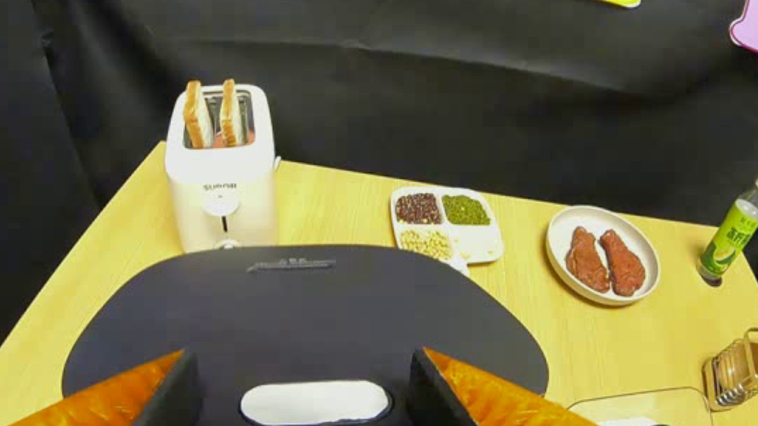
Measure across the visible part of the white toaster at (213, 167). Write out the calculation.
Physical span ≈ 10.7 cm
Edges: (167, 172), (277, 162)
Apparent span = √((277 − 167)² + (172 − 162)²) = 110 px
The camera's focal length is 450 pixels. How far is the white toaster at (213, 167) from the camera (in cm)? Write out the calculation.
Distance from the camera = focal length × physical span ÷ apparent span = 450 × 10.7 ÷ 110 = 43.8 cm
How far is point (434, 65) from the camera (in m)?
0.65
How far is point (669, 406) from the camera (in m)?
0.32
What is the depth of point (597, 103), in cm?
64.6
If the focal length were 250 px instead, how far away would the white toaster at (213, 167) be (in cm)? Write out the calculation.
Distance from the camera = focal length × physical span ÷ apparent span = 250 × 10.7 ÷ 110 = 24.3 cm
